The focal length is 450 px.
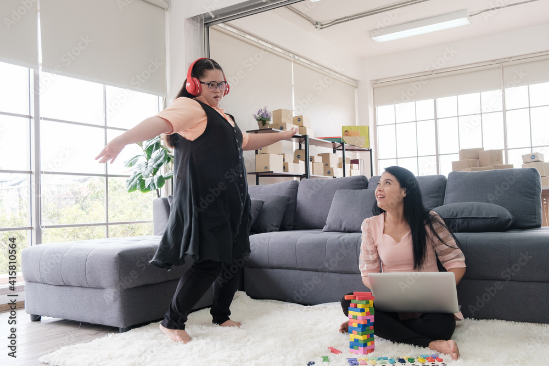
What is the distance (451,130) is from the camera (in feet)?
24.0

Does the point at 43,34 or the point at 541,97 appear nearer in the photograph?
the point at 43,34

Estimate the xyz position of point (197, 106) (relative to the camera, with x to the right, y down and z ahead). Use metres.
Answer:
(-0.34, -0.34, 1.99)

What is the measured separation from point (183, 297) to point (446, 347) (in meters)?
1.12

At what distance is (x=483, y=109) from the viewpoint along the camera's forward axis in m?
6.97

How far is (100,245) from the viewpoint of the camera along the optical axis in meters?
2.51

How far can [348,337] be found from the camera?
1992 mm

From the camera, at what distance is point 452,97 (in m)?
7.26

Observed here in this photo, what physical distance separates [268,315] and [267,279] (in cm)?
45

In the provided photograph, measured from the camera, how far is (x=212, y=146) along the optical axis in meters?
2.01

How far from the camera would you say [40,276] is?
8.31ft

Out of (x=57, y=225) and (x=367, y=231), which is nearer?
(x=367, y=231)

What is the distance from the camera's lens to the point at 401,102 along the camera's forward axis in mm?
7695

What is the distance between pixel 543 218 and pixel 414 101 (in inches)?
137

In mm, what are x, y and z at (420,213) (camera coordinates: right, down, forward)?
(655, 138, 2020)

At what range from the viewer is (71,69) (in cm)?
375

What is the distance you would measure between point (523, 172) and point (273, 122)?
3.28 meters

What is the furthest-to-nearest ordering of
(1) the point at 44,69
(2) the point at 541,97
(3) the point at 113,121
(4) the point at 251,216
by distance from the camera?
(2) the point at 541,97 > (3) the point at 113,121 > (1) the point at 44,69 > (4) the point at 251,216

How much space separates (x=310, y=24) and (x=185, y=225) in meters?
4.95

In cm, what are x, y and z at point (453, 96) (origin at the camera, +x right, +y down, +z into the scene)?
(289, -139, 724)

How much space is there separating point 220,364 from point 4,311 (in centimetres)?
222

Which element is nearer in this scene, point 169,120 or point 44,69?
point 169,120

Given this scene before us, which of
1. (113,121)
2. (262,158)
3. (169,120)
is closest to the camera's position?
(169,120)
